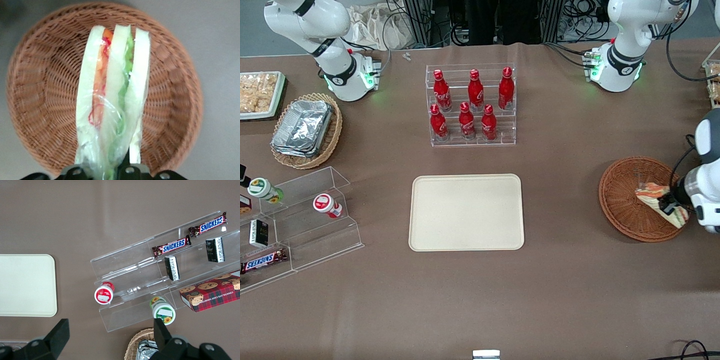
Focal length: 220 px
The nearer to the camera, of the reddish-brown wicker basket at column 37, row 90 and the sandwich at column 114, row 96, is the sandwich.
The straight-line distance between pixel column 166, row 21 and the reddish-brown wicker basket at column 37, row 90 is 24 centimeters.
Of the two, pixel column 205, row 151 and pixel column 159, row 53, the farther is pixel column 205, row 151.
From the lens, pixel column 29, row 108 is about 37 centimeters away.
